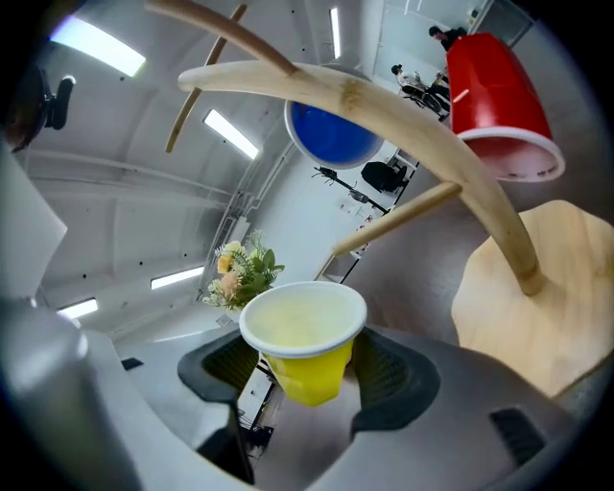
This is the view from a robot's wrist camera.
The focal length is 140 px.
### please estimate depth for the spot at pixel (x=272, y=185)
Answer in m. A rough figure will do.
3.4 m

### Need to know the nearer one: the spot at pixel (x=295, y=268) or the spot at pixel (x=235, y=134).
the spot at pixel (x=235, y=134)

### What distance separates the spot at pixel (x=418, y=181) from the camera? Answer in m. A rough figure will do.
0.4 m

### Depth-wise, which is further back, the spot at pixel (x=263, y=286) or the spot at pixel (x=341, y=215)?
the spot at pixel (x=341, y=215)

### Looking at this photo, what's the depth of the spot at pixel (x=171, y=255)? Answer in m. A rough figure will do.
2.3 m

### Estimate the distance that separates the spot at pixel (x=295, y=268) and the spot at pixel (x=171, y=255). Answer in m. A rough figure will do.
2.8 m

